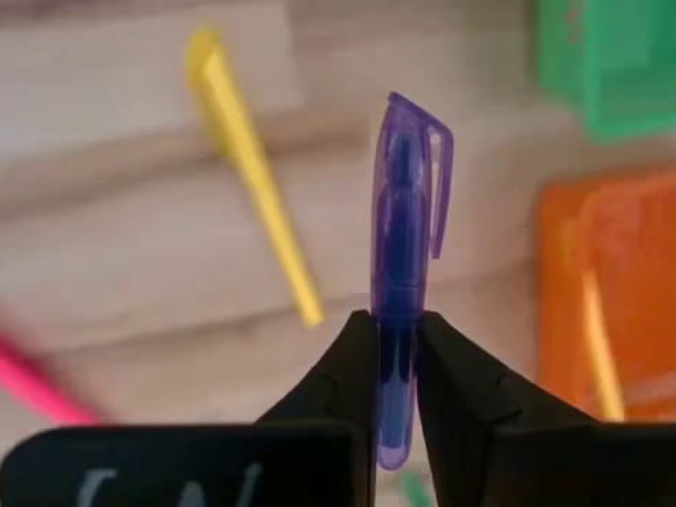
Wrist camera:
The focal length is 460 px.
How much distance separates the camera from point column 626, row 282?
24.2 cm or so.
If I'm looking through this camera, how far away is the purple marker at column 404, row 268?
About 10.0 cm.
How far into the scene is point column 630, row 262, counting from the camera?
Approximately 23.8 cm.
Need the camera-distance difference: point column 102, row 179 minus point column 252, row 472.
Looks like 17.3 cm.
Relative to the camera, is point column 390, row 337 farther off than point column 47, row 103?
No
